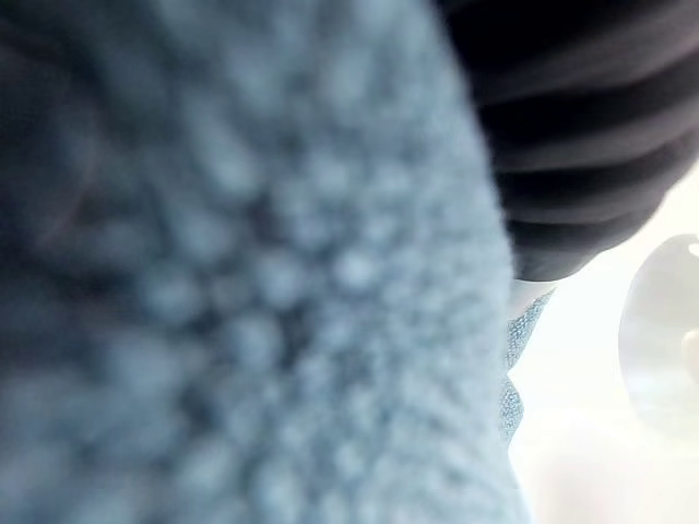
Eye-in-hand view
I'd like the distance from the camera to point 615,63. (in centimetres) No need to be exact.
8 centimetres
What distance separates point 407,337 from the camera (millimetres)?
76 millimetres
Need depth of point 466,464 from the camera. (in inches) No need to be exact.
3 inches
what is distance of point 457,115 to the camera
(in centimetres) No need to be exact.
8 centimetres
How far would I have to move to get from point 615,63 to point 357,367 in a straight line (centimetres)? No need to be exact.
9 centimetres
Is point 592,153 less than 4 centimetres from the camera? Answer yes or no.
no
